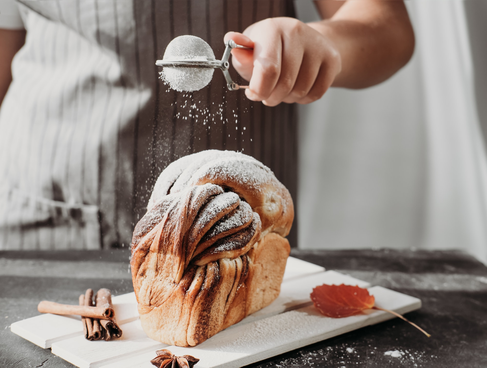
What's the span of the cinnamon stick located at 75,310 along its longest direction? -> 7.5cm
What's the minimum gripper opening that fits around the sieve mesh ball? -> 5.0cm
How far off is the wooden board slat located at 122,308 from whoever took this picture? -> 74.6cm
